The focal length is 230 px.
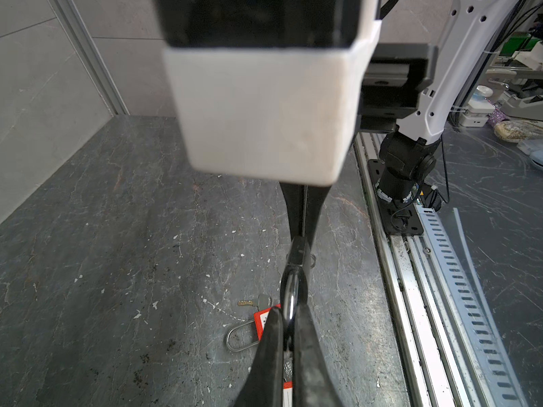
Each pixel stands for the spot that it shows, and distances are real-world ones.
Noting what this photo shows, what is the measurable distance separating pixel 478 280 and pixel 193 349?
0.44 meters

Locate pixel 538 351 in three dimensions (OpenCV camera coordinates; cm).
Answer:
(35.9, 18.7, 28.8)

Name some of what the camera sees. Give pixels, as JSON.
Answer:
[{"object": "red padlock", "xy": [287, 387]}]

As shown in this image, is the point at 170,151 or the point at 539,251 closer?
the point at 539,251

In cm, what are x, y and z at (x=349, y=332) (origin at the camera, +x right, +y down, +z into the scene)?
(11.1, 16.9, 32.3)

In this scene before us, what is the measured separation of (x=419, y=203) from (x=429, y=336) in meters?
0.24

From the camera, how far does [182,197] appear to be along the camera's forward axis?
1.634 feet

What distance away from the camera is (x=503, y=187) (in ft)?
1.53

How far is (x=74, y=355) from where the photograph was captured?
331 mm

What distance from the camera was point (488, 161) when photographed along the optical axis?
1.703 ft

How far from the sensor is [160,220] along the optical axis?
46.5 centimetres

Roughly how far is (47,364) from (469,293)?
59.9 centimetres

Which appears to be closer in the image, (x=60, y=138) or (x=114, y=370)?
(x=114, y=370)

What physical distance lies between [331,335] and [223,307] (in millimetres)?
160

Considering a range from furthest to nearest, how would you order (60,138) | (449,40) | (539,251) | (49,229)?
(60,138)
(49,229)
(539,251)
(449,40)

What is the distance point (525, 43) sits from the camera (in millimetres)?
864

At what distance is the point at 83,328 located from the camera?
0.35 metres

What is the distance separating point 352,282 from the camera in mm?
366
